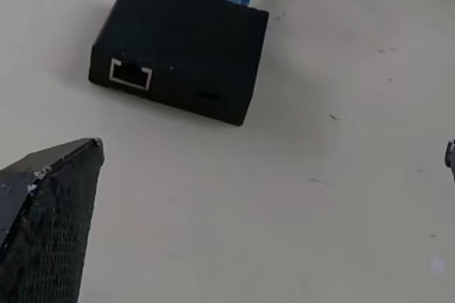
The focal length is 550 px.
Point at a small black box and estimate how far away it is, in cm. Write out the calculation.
Location: (176, 45)
Endpoints: (105, 24), (258, 69)
Apparent span = sqrt((258 - 105)**2 + (69 - 24)**2) = 159 px
Real span ~ 5.4 cm
Distance from the camera = focal length * real span / apparent span = 550 * 5.4 / 159 = 18.7 cm
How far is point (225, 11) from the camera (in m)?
0.206
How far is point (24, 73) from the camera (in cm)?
18.9
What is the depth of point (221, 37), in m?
0.197
